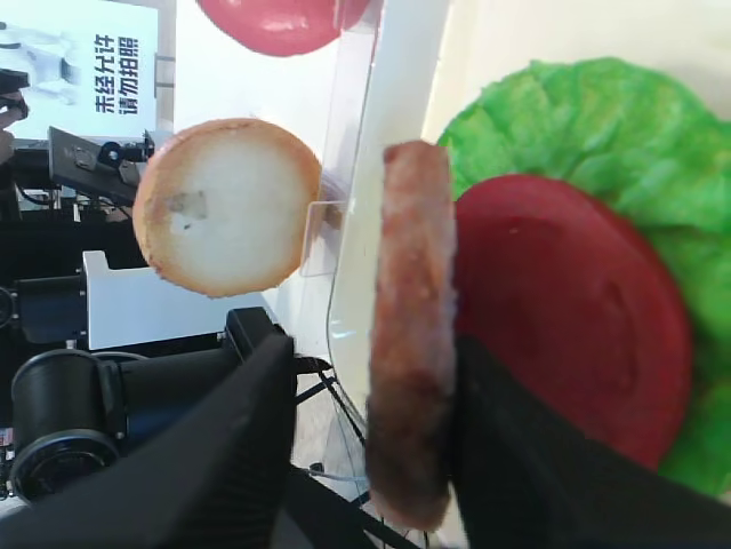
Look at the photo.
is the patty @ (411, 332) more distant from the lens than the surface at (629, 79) No
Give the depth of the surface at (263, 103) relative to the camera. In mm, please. 403 mm, roughly.
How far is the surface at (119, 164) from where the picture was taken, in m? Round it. It's 1.19 m away.
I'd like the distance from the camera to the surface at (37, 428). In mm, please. Its depth is about 368 mm.
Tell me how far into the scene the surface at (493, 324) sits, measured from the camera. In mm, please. Depth: 157 mm.
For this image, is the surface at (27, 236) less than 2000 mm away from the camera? Yes
